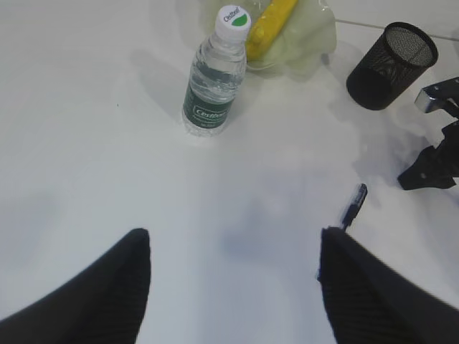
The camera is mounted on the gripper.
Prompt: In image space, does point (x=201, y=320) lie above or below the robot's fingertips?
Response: In the image, point (x=201, y=320) is below the robot's fingertips.

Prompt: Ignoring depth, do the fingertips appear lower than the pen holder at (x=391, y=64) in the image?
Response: Yes.

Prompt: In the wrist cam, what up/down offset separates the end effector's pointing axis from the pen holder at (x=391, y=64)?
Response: The up/down offset of the pen holder from the tool axis, in the end effector's frame, is 2.2cm up.

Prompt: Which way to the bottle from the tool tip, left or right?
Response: The bottle lies to the gripper's left.

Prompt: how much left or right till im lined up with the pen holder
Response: With respect to the gripper tips, the lateral displacement of the pen holder is 21.4cm right.

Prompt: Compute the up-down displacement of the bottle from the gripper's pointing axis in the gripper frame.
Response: In the eye-in-hand camera, the up/down gap between the gripper's aim and the bottle is 2.5cm up.

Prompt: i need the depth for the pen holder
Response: Relative to the camera, the pen holder sits at a depth of 48.0cm.

